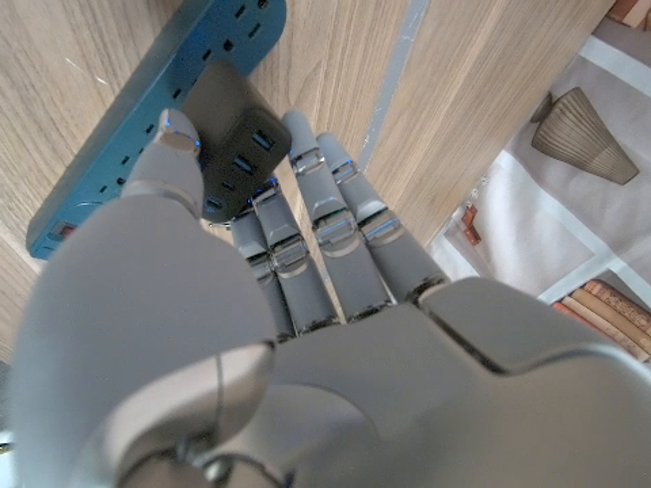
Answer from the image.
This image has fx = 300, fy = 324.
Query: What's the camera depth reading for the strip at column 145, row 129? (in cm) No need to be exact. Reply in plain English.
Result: Looks like 18 centimeters.
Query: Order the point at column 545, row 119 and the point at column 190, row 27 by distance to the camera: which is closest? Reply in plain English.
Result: I'd say the point at column 190, row 27.
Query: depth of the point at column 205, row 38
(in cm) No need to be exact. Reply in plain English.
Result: It's 17 centimeters away.
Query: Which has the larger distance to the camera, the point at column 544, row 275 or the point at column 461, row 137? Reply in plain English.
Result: The point at column 544, row 275 is further.
